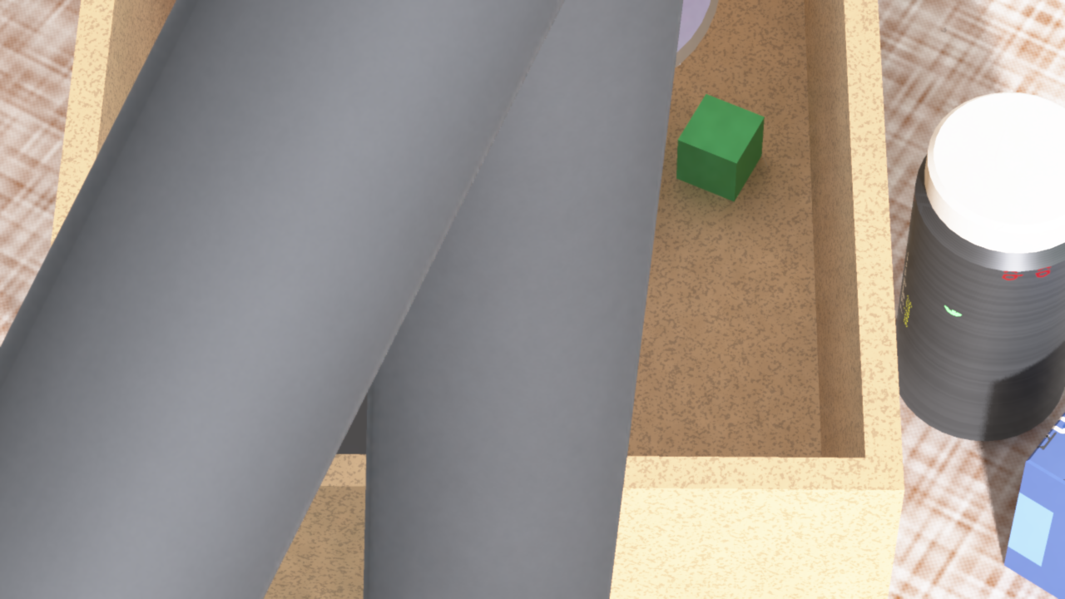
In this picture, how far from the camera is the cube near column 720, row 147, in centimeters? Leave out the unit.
119.7

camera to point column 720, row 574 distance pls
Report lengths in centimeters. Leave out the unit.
99.0

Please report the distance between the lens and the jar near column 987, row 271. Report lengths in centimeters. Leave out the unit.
106.3

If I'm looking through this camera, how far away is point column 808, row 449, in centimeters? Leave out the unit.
115.1

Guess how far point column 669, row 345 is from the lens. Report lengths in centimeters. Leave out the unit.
117.7

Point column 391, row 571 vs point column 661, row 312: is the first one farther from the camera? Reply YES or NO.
NO

